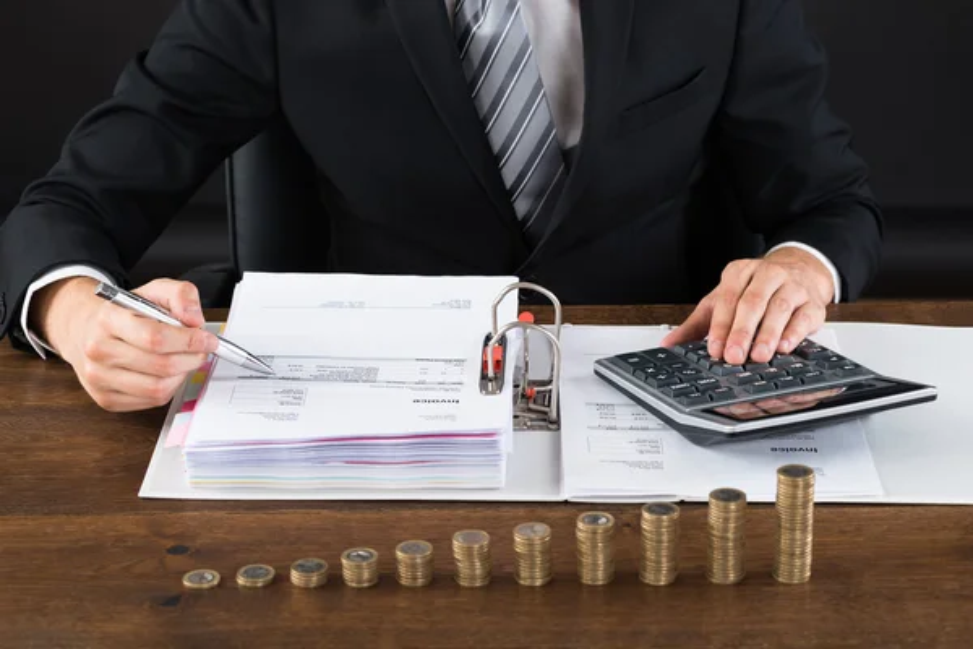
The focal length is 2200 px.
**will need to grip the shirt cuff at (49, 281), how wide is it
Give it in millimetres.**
66

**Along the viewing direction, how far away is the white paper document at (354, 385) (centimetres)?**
143.0

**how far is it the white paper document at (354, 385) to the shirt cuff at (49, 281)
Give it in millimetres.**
304

